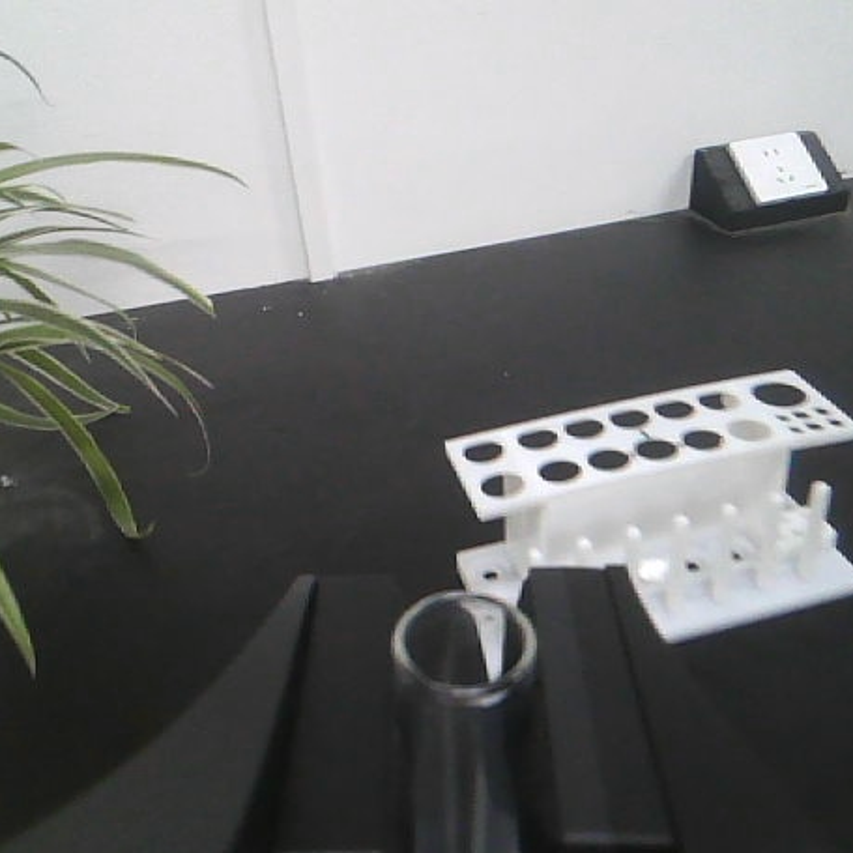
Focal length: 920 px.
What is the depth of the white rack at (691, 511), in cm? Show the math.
True size ≈ 21.5 cm
Endpoints: (458, 556), (826, 486)
Apparent size = sqrt((826 - 458)^2 + (556 - 486)^2) = 375 px
Depth = focal length * true size / apparent size = 920 * 21.5 / 375 = 52.7 cm
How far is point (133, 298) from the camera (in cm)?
92.4
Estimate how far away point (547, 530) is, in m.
0.491
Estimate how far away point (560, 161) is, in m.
0.995
